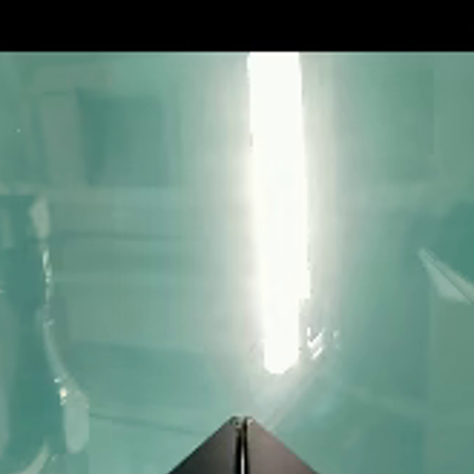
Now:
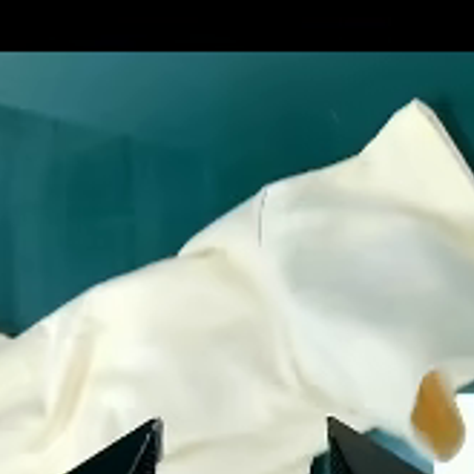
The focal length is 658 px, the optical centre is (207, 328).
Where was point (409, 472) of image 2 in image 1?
on the gripper
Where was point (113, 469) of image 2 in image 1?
on the gripper
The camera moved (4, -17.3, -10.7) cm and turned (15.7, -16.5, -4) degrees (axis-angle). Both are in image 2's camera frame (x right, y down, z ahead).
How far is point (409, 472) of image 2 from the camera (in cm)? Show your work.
In image 1: it moves with the camera, so can't triangulate
Estimated depth: about 12.8 cm
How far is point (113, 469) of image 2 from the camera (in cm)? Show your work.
In image 1: it moves with the camera, so can't triangulate
Estimated depth: about 13.5 cm
